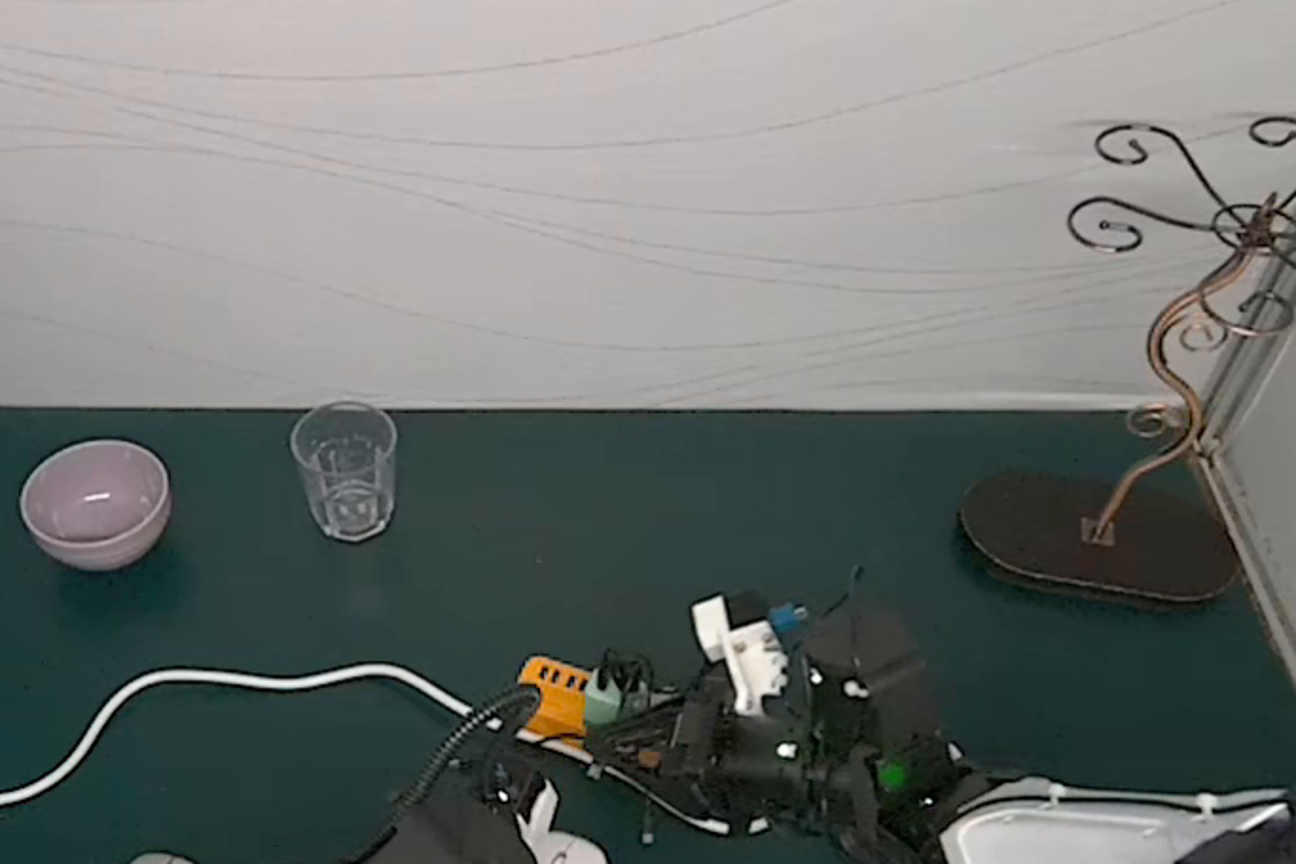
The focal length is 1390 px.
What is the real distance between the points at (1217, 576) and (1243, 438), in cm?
21.1
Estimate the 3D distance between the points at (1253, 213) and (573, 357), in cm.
53.1
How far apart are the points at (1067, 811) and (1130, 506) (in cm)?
53.8
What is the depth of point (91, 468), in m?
1.118
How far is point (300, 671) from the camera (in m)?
1.059
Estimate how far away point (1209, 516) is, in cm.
117.7
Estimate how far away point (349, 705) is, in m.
1.048
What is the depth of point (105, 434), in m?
1.134
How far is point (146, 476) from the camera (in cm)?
111.8
